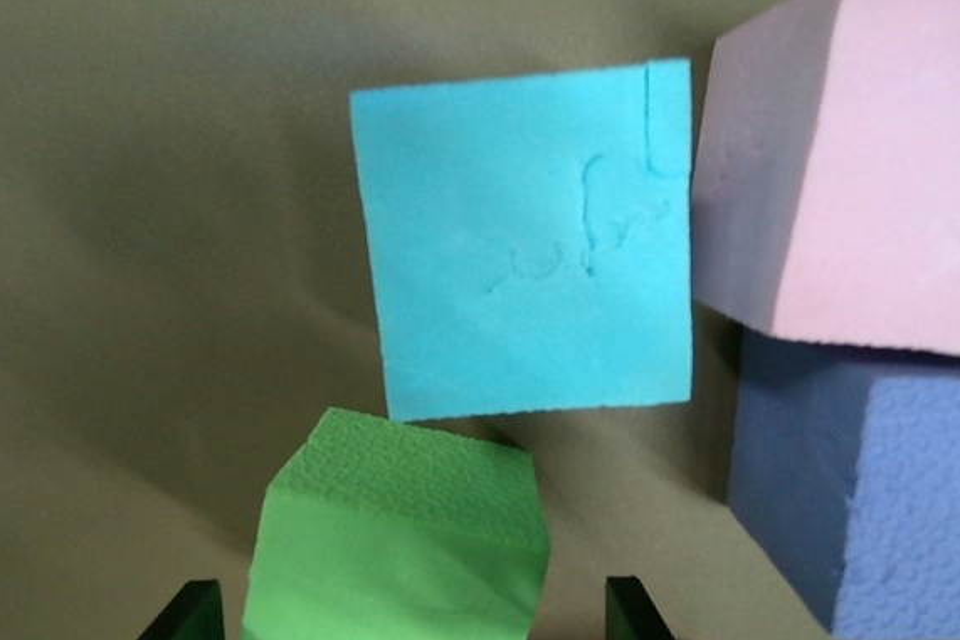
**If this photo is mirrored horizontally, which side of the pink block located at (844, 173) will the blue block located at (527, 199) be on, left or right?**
right

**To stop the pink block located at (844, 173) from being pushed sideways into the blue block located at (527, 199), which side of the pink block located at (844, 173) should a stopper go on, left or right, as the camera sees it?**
left

